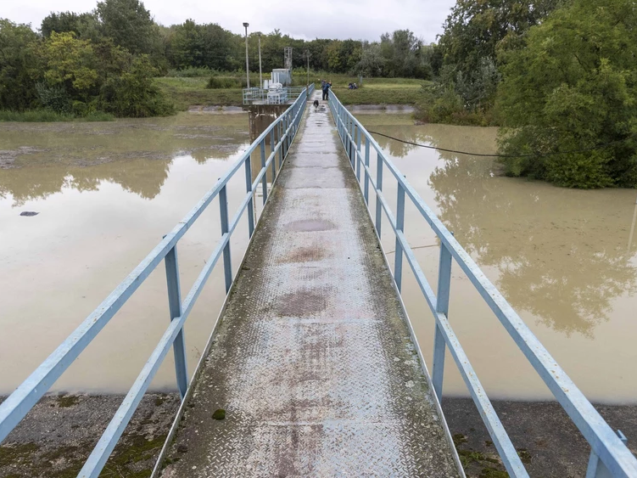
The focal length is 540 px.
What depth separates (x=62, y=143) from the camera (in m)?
21.1

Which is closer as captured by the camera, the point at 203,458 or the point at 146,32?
the point at 203,458

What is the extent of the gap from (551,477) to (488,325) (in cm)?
232

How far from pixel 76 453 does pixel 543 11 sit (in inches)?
1127

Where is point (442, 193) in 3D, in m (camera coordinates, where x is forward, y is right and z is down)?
(12.45, 2.85, -1.05)

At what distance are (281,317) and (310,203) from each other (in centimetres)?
356

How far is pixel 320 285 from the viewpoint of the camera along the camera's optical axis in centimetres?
438

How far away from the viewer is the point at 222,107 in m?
38.6

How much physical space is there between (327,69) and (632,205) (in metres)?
62.8

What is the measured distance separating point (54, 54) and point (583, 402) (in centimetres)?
3899

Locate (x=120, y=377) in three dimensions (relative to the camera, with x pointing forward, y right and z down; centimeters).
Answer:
(508, -183, 128)

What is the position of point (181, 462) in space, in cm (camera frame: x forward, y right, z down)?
(243, -61, 99)

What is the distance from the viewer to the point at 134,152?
18695mm

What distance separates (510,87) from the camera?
13362mm

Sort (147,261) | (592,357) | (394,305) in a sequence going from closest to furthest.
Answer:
(147,261), (394,305), (592,357)

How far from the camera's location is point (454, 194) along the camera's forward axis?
1234cm

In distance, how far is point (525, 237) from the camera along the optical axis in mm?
8955

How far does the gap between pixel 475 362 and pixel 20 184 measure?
12260mm

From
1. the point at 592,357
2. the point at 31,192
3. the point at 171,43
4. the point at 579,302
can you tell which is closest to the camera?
the point at 592,357

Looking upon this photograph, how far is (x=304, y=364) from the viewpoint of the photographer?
10.5 feet

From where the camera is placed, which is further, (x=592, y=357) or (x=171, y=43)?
(x=171, y=43)

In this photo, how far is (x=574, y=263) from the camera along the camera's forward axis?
7708 mm

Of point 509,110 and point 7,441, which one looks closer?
point 7,441
